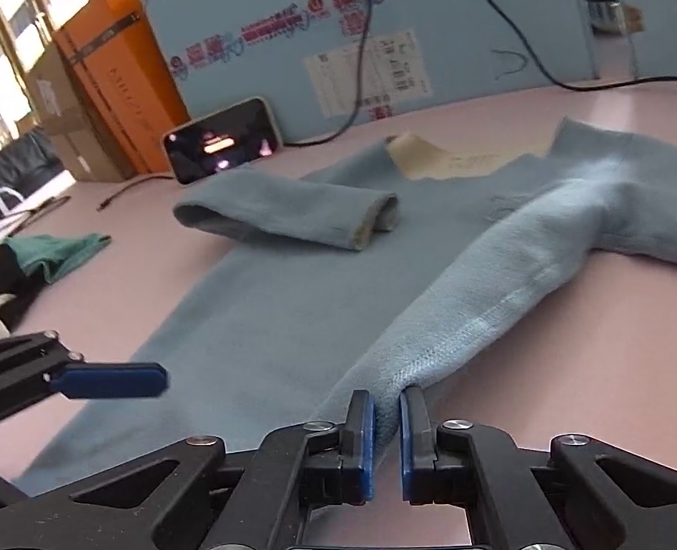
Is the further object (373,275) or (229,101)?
(229,101)

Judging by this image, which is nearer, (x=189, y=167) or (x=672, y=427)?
(x=672, y=427)

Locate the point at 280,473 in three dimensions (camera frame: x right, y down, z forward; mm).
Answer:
(-9, 31, 79)

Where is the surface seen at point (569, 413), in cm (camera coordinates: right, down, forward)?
(8.5, 5.2, 18.1)

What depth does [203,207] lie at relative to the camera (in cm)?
40.5

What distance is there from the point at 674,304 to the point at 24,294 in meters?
0.608

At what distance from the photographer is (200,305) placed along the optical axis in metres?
0.346

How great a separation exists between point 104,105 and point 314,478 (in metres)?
0.812

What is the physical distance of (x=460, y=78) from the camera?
1.633ft

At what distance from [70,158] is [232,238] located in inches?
31.83

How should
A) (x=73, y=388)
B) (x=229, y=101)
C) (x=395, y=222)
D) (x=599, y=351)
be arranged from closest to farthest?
(x=599, y=351)
(x=73, y=388)
(x=395, y=222)
(x=229, y=101)

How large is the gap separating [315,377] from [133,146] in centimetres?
67.2

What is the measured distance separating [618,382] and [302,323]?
168mm

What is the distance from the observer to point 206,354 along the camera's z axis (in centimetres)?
30.3

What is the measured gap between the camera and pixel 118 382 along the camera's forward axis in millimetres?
244

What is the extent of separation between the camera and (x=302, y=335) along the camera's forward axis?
28.4 centimetres

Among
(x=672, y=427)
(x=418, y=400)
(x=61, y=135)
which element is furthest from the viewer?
(x=61, y=135)

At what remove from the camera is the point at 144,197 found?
702 mm

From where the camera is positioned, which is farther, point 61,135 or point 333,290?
point 61,135

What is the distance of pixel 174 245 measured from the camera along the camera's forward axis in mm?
490

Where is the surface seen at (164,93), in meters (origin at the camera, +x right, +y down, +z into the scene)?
(-0.233, -0.237, 0.651)

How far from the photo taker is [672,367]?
175mm

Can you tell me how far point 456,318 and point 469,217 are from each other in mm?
162
